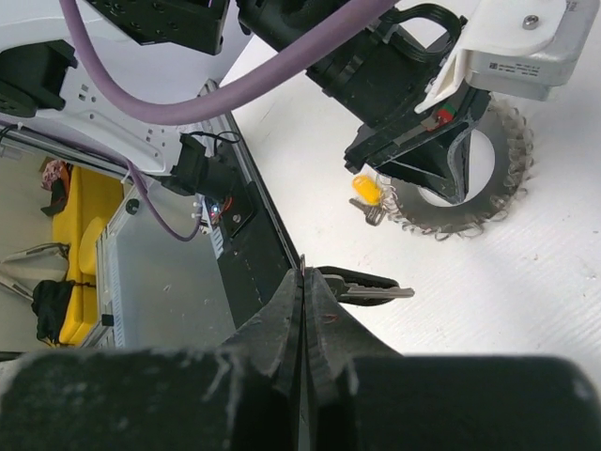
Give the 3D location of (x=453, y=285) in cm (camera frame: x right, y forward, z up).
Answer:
(14.5, 38.0, -5.6)

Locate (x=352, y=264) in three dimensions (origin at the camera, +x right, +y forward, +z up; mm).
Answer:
(61, 473, -46)

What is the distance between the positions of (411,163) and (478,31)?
0.12m

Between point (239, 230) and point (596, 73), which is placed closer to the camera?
point (596, 73)

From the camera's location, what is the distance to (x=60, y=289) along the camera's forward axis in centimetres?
241.9

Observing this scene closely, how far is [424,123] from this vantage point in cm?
21.5

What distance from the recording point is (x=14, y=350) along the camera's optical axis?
7.767ft

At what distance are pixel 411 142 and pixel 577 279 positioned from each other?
18.8cm

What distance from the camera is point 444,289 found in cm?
38.5

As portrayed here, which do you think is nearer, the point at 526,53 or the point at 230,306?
the point at 526,53

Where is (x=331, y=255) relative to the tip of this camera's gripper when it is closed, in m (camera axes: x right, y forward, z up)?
(0.036, 0.352, -0.017)

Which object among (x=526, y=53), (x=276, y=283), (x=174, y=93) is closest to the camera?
(x=526, y=53)

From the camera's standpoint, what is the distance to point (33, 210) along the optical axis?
305.6cm

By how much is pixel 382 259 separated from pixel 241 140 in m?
0.39

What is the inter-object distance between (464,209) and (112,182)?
10.367 feet

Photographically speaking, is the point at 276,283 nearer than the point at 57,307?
Yes

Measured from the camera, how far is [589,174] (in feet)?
1.06

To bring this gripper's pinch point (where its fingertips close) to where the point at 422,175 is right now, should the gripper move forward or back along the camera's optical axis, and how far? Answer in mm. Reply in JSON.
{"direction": "forward", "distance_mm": 146}

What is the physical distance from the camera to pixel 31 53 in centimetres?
36.6

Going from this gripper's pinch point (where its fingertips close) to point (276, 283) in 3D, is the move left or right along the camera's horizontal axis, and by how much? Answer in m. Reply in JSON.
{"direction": "left", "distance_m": 0.034}

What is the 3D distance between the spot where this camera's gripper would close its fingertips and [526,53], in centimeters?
12.3

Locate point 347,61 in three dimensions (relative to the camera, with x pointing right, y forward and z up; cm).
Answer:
(2.7, 22.6, 9.2)

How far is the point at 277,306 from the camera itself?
0.340 feet

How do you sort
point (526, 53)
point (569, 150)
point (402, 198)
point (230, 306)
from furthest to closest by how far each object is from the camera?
point (230, 306) > point (402, 198) > point (569, 150) > point (526, 53)

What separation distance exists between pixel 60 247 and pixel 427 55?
9.718ft

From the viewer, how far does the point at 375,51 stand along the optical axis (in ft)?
0.73

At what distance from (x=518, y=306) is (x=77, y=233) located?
9.381ft
